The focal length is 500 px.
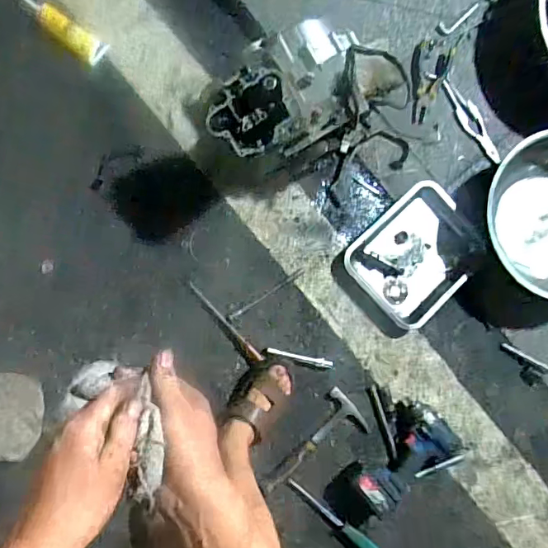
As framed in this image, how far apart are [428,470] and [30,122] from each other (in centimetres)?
116.8

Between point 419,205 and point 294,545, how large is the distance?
81.0 cm

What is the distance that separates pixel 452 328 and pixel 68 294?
890 mm

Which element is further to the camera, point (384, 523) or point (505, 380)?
point (505, 380)

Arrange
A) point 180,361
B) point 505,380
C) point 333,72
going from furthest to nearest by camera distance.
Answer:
point 505,380, point 180,361, point 333,72

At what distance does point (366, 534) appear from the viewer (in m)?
1.105

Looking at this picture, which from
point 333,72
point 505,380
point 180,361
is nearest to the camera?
point 333,72

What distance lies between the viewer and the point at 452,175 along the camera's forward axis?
1172 mm

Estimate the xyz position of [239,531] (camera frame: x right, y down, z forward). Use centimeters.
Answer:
(-2.5, 19.1, 37.0)

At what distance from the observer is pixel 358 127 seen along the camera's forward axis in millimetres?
1134

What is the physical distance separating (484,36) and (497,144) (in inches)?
9.81

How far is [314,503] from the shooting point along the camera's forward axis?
3.601 ft

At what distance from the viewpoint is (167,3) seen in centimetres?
113.2

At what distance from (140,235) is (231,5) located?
56.3 cm

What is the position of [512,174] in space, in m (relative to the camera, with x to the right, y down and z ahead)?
(0.540, -0.225, 1.126)

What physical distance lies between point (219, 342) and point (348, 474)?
0.406m

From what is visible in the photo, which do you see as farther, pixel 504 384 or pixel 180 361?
pixel 504 384

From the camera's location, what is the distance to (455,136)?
3.822 feet

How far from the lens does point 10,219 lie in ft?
3.550

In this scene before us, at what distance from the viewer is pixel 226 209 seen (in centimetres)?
112.0

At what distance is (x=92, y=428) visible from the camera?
1.234 feet

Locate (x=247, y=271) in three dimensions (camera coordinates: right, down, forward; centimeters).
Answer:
(-6.0, -0.5, 111.8)

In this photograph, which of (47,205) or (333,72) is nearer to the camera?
(333,72)
